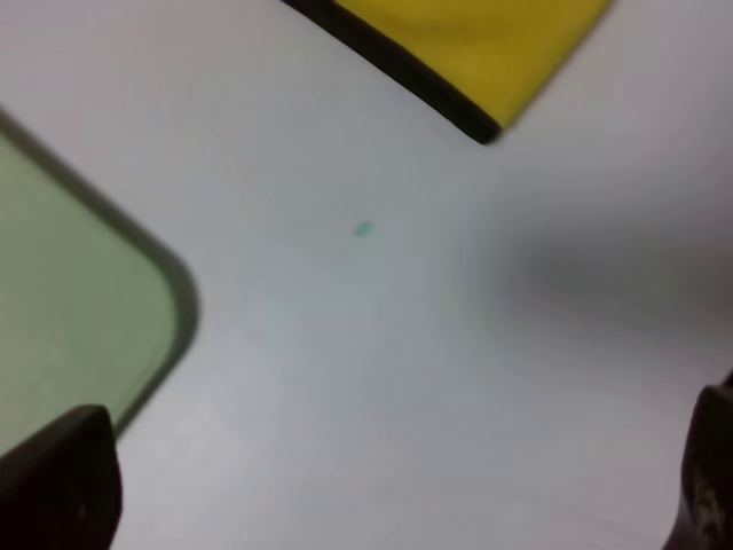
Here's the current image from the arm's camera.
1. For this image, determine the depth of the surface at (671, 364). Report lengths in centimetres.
29.4
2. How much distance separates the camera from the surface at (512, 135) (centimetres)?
30.0
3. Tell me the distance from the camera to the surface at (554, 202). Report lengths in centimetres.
29.8
